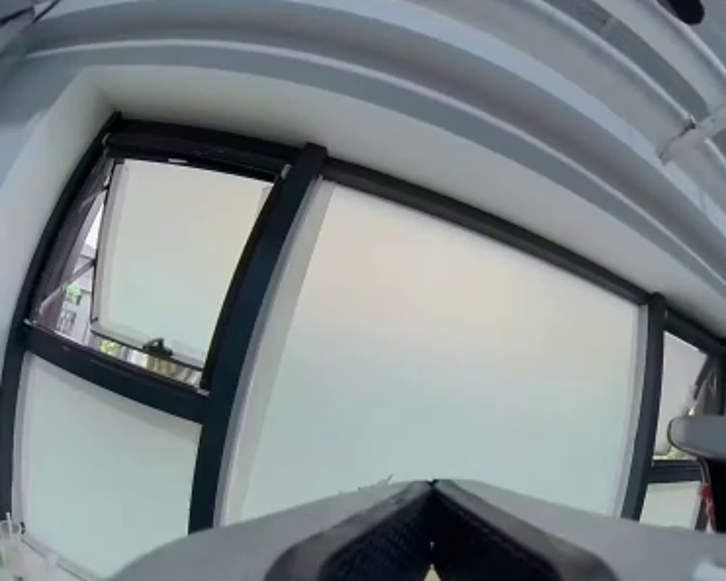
**I want to know how far the surface at (427, 384) is from the camera. A rough figure will do. Write numbers in words.**
Thirty-six inches.

**Depth to the surface at (331, 255), please. A rough figure will do. Write numbers in words.**
Forty inches.

**Depth to the surface at (427, 171), please. A rough figure will do. Write numbers in words.**
Thirty-eight inches.

**How far away does the surface at (492, 376) sit from the point where this was shot? A rough figure will do. Write numbers in words.**
Thirty-seven inches.

**How far back from the lens is the surface at (681, 491)? A rough figure will do. Write numbers in words.**
Thirty-one inches.

